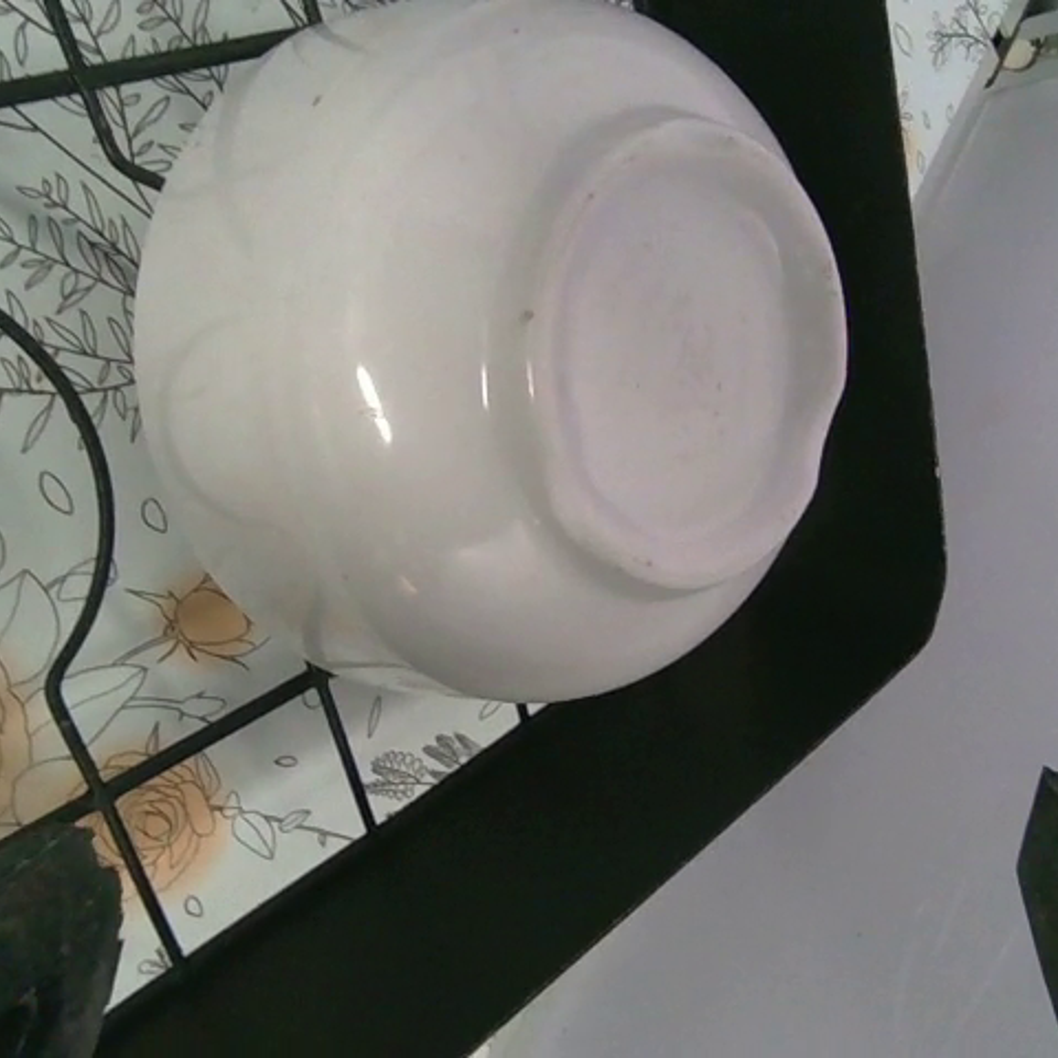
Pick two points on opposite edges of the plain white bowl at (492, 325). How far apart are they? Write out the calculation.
Real size ≈ 9.7 cm
Edge pixels: (137, 350), (845, 350)
Apparent size = 845 − 137 = 708 px
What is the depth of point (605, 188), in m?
0.108
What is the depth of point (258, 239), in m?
0.106
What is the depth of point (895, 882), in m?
0.244
